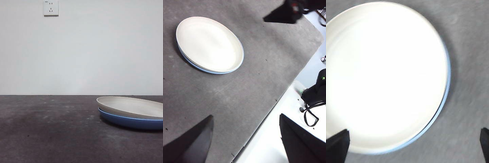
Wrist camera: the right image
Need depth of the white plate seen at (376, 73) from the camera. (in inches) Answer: Its depth is about 12.4 inches.
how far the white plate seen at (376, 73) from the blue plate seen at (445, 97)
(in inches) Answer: I get 4.6 inches.
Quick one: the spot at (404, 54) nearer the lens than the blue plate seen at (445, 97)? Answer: no
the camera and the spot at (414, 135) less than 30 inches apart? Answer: yes
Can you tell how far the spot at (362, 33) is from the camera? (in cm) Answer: Its depth is about 33.0 centimeters.
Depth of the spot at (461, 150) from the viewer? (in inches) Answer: Looks like 10.4 inches.
